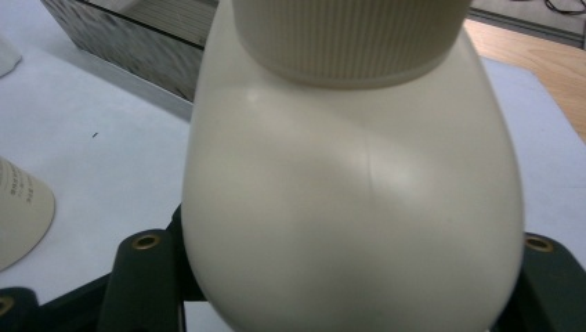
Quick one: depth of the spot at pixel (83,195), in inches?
It's about 9.4 in away.

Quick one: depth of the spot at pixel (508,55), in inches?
It's about 13.3 in away.

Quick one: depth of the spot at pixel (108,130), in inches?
It's about 10.7 in away.

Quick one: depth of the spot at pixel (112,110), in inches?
It's about 11.2 in away.

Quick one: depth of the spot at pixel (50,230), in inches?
It's about 8.8 in away.

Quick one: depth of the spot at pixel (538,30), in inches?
It's about 51.4 in away.

